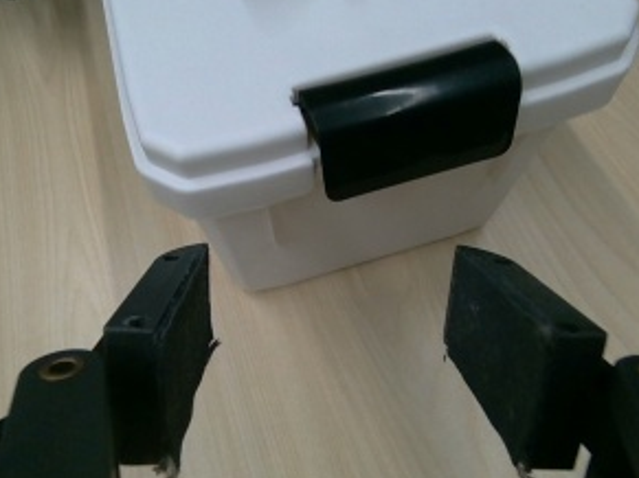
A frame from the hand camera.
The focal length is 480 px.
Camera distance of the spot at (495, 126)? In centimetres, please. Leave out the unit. 15.7
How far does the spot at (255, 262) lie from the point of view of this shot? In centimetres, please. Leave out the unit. 23.4
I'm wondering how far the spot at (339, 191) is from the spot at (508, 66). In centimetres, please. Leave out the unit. 6.4
